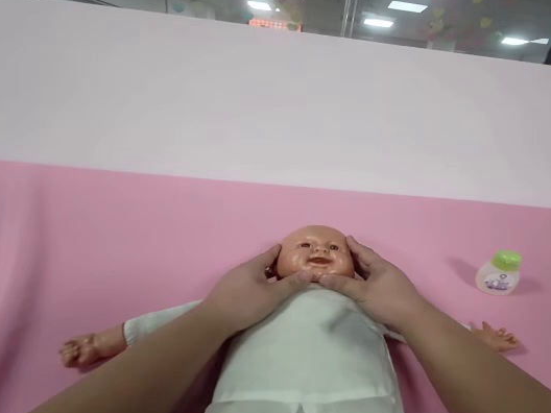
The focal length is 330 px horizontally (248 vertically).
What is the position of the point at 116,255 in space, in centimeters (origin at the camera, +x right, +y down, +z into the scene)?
(-23.8, 9.9, 60.8)

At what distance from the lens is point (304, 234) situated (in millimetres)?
479

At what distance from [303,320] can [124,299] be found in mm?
260

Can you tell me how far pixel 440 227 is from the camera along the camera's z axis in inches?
25.69

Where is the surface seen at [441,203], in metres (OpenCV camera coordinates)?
(0.393, -0.006, 0.723)

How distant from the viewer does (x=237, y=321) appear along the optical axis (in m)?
0.37

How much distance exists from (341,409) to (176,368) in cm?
14.5

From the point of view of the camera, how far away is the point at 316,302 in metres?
0.39

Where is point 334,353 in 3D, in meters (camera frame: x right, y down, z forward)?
(0.059, 0.183, 0.325)

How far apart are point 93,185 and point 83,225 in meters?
0.26

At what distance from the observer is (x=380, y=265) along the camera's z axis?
0.41 meters

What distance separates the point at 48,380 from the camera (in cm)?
39.7

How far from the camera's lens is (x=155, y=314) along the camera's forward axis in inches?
16.89

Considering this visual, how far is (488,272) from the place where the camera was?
1.549ft

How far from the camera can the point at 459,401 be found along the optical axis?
288mm
